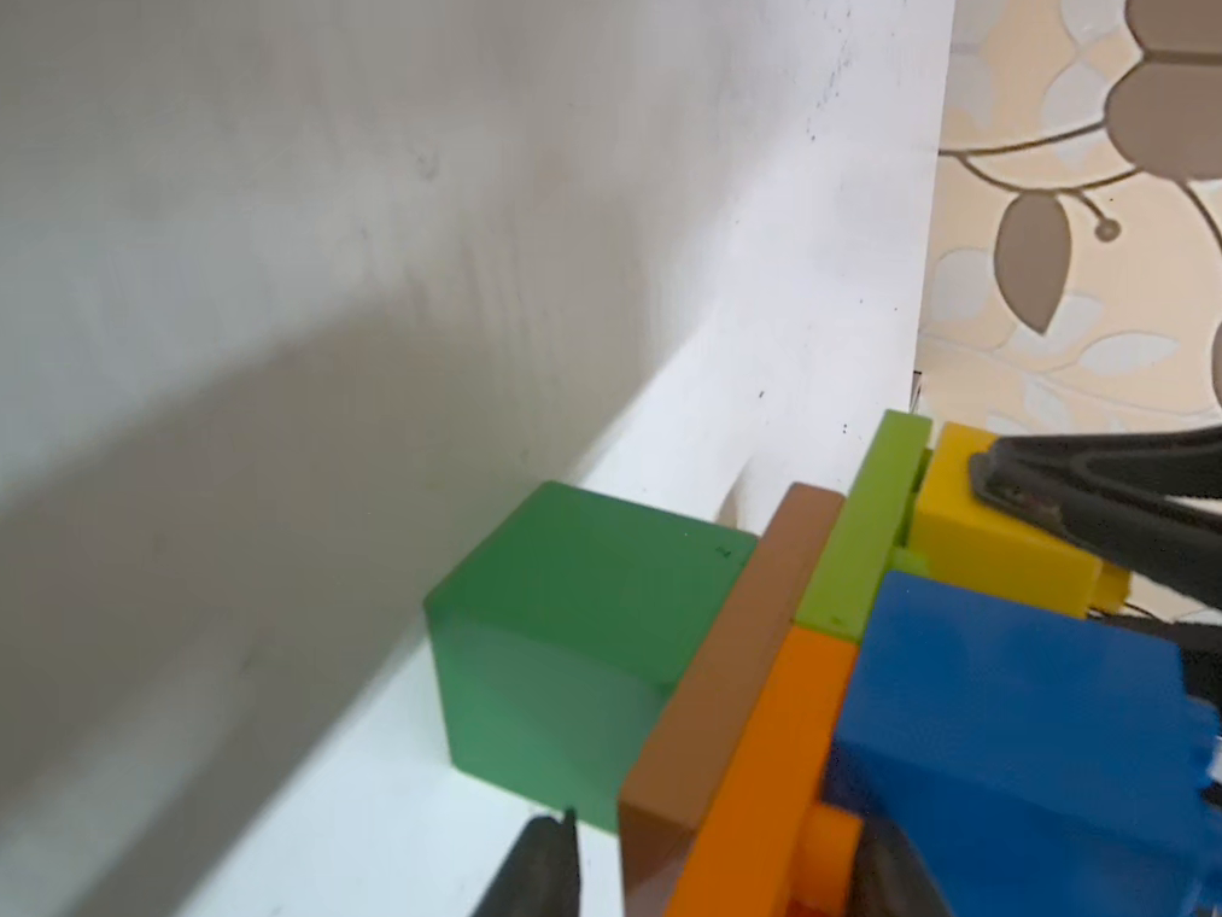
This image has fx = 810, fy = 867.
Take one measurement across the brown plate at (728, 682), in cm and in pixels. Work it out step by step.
Physical span ≈ 6.4 cm
Opposite edges: (624, 892), (803, 484)
Apparent span = √((803 - 624)² + (892 - 484)²) = 446 px
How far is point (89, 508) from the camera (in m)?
0.07
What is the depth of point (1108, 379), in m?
0.66
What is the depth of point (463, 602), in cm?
11.2
